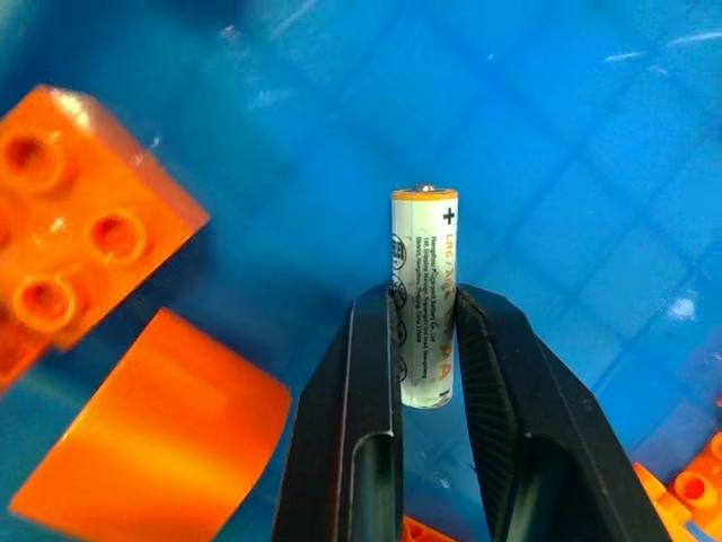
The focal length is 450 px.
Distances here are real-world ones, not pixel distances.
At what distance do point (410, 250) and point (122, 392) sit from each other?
0.199ft

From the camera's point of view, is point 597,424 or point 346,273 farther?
point 346,273

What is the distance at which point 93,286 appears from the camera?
7.6 cm

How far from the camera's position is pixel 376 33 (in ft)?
0.309

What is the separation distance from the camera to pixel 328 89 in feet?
0.311

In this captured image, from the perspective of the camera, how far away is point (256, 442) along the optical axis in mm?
89

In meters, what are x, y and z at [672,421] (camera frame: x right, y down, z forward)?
(0.106, 0.050, 0.147)

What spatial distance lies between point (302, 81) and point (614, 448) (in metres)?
0.086

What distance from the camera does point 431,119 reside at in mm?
102

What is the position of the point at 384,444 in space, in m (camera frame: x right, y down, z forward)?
(0.004, 0.023, 0.059)

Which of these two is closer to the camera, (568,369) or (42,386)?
(568,369)

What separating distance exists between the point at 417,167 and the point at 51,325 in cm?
7.9

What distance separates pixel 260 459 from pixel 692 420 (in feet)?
0.476

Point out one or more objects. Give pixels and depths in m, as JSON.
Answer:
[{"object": "battery", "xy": [422, 225], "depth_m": 0.094}]

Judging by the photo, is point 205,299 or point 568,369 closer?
point 568,369

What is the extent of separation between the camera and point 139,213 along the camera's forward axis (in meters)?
0.074

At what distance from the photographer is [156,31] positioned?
84 millimetres

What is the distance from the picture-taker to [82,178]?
0.231 feet
